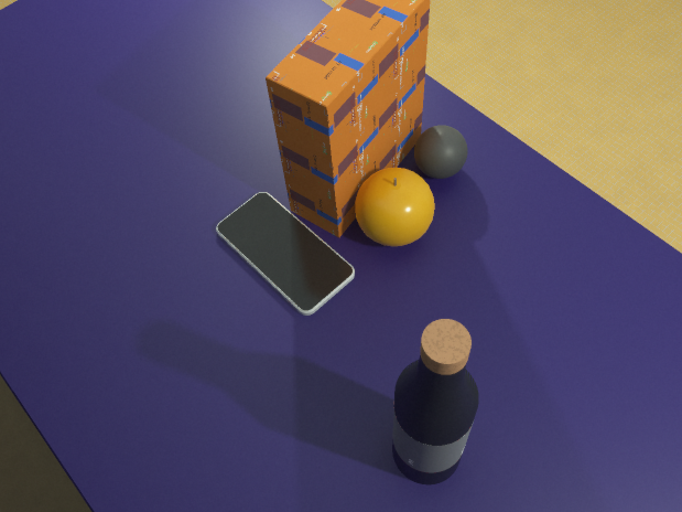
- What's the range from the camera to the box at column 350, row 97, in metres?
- 0.612m
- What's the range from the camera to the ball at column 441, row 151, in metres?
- 0.741m
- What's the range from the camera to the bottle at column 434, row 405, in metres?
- 0.479m
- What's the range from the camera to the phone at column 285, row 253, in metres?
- 0.736m
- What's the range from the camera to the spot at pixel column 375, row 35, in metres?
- 0.622m
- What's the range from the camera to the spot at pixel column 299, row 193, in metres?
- 0.730m
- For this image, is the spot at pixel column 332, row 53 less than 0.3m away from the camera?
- nope
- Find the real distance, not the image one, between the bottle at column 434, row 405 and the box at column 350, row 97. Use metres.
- 0.276m
